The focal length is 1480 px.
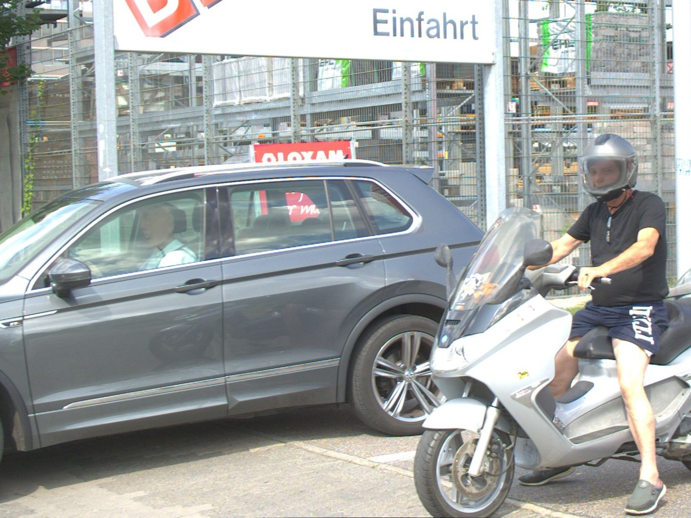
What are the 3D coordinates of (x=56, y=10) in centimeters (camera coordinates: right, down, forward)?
(-579, -495, 2970)

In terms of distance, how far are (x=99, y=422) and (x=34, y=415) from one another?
0.37 m

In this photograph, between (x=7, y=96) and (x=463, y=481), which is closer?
(x=463, y=481)

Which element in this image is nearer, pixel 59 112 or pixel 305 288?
pixel 305 288

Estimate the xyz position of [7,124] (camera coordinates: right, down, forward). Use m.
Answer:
(-6.49, -2.56, 28.53)

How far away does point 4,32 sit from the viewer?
26.7 m

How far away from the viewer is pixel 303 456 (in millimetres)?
8080

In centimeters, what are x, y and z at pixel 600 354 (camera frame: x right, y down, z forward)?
(115, 43, 670)

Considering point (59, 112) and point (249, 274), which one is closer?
point (249, 274)

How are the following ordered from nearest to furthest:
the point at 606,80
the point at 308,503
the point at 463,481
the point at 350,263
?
1. the point at 463,481
2. the point at 308,503
3. the point at 350,263
4. the point at 606,80

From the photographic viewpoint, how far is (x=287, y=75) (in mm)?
20276

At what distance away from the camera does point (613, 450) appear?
6.50 meters

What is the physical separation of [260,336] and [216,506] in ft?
4.05

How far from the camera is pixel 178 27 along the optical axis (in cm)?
1259

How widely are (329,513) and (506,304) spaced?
1.35m

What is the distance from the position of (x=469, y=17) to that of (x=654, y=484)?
27.8ft

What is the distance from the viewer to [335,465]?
775 cm

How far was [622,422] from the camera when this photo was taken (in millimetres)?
6661

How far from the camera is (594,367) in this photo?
6.90 m

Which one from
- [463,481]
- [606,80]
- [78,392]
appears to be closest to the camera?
[463,481]

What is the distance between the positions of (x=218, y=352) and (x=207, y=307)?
250 millimetres

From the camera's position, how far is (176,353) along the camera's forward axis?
26.1 feet

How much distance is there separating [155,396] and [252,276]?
0.83 metres
